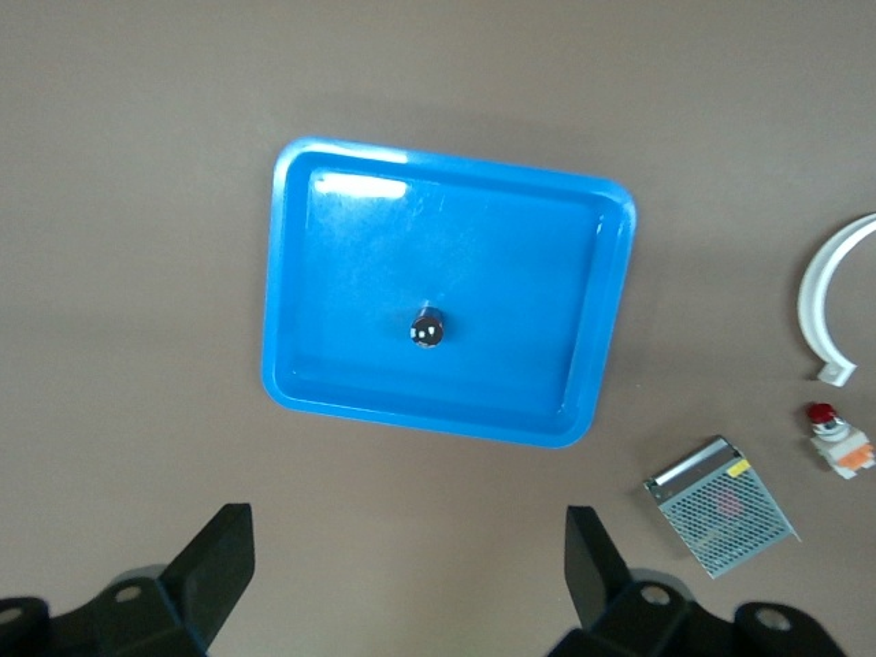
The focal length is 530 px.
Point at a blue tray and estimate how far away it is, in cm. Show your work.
Pixel: (512, 253)
Edges: (269, 268), (614, 319)
Apparent size = √((614 − 269)² + (319 − 268)²) = 349 px
Physical size ≈ 33.2 cm
Distance from the camera = focal length × physical size / apparent size = 530 × 33.2 / 349 = 50.4 cm
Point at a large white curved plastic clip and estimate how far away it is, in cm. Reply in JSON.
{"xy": [838, 368], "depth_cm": 51.8}
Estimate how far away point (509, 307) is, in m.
0.533
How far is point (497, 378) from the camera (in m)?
0.552
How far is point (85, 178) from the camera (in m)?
0.513
